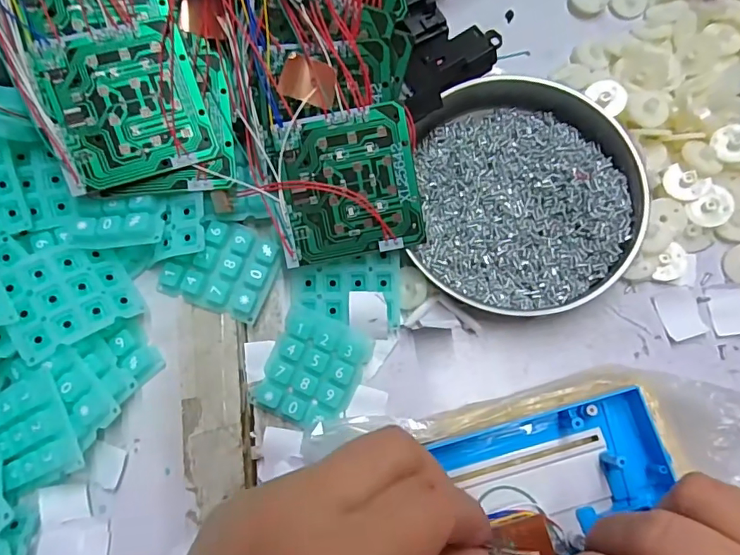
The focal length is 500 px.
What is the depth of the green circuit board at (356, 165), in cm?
25.2
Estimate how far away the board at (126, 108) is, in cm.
24.5
